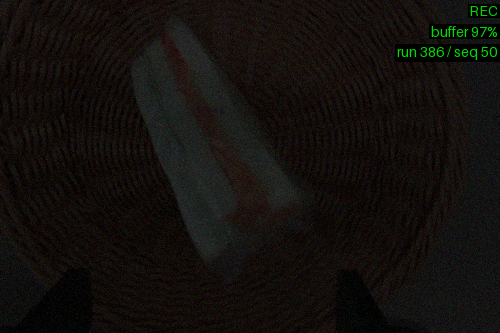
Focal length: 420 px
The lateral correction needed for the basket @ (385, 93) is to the right.
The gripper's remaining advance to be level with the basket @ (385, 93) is 12.8 centimetres.
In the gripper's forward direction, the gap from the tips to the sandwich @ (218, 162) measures 3.0 centimetres.
